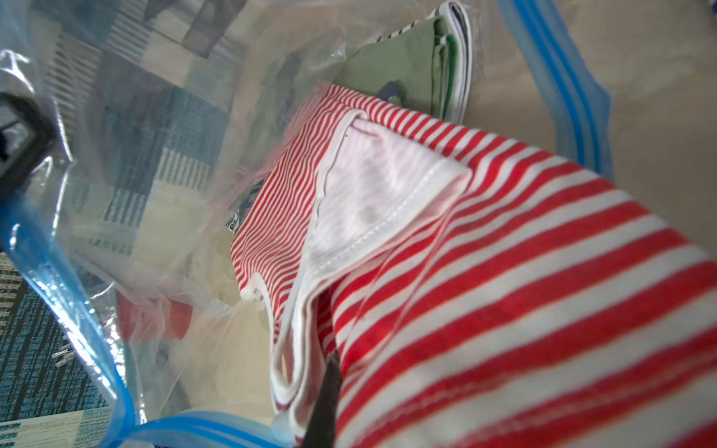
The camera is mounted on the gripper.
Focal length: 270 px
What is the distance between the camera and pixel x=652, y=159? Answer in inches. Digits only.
5.0

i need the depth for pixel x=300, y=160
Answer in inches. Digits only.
8.7

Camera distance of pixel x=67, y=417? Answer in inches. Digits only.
20.4

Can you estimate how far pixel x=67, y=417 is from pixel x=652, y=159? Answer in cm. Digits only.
90.0

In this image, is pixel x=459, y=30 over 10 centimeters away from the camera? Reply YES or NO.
YES

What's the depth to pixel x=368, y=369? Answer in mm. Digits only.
82

